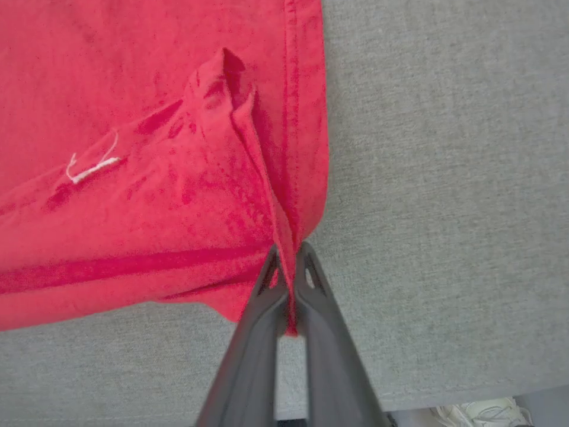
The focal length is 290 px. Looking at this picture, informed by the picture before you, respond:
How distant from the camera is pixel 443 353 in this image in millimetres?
136

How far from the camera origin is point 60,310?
0.149 m

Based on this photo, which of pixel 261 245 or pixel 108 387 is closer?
pixel 261 245

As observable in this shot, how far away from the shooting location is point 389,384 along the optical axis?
0.140 meters

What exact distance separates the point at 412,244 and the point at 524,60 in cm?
10.2

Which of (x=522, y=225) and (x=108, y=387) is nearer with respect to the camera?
(x=522, y=225)

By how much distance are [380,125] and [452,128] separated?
3.3 centimetres

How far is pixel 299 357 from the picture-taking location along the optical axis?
0.476 feet

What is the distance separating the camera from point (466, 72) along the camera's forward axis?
131 millimetres

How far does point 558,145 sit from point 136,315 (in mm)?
219

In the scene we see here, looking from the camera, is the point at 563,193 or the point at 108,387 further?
the point at 108,387

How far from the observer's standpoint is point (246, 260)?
134 mm

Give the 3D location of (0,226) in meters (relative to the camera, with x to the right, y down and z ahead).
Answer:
(-0.145, 0.007, 0.147)

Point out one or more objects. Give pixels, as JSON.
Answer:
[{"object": "pale shoe", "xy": [477, 411]}]

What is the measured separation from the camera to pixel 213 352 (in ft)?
0.484

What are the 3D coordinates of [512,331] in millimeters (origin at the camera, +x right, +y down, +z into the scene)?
(107, 55, 131)

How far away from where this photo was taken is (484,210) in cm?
12.9

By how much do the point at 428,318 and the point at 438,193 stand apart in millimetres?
58
